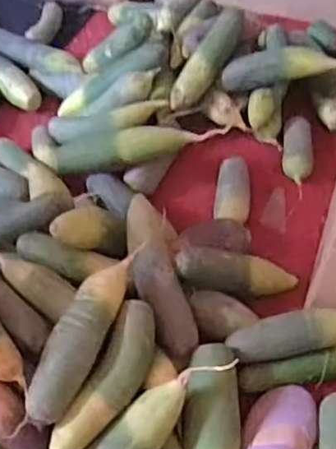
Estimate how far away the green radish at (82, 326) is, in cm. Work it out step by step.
Edges: (113, 264), (36, 426)
Actual span ≈ 20.9 cm
Span in the image = √((113 - 36)² + (426 - 264)²) = 179 px
Focal length ≈ 620 px
Depth = focal length × actual span / span in the image = 620 × 20.9 / 179 = 72.4 cm
